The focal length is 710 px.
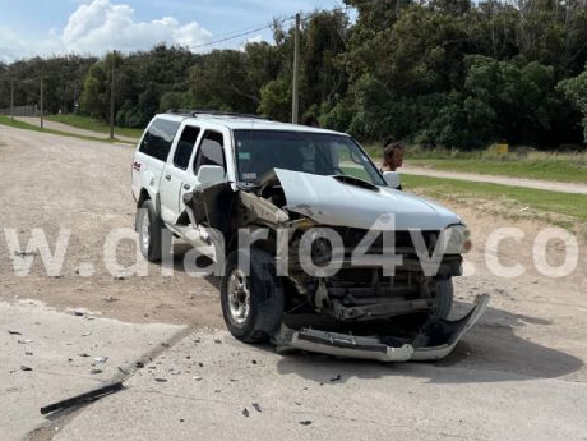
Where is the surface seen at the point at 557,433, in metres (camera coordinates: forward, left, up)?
(4.54, -1.64, -1.33)

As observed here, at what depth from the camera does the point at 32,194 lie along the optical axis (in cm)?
1572

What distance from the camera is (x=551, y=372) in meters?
5.89

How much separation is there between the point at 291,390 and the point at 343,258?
1.08 m

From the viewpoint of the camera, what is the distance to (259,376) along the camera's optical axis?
5.30 metres

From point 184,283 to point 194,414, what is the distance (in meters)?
3.87

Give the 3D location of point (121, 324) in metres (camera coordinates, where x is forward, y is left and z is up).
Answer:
(6.50, 1.58, -0.95)

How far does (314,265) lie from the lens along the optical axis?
549 centimetres

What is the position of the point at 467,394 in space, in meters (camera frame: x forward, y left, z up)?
(5.15, -1.24, -1.23)

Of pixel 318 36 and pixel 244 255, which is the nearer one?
pixel 244 255

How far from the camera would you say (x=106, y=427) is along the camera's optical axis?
4.23m

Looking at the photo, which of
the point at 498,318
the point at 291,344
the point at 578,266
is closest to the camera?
the point at 291,344

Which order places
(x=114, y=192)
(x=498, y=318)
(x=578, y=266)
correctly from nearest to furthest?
(x=498, y=318), (x=578, y=266), (x=114, y=192)

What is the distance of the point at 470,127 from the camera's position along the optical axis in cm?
4348

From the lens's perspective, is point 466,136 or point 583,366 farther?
point 466,136

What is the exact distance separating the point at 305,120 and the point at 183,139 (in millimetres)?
4261

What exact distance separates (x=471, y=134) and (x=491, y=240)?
31949 millimetres

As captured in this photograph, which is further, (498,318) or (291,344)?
(498,318)

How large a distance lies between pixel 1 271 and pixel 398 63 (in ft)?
133

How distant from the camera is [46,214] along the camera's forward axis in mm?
12892

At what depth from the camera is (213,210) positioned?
21.8ft

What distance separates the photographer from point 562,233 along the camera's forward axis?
1249 centimetres

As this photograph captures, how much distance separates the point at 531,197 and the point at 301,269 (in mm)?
12001
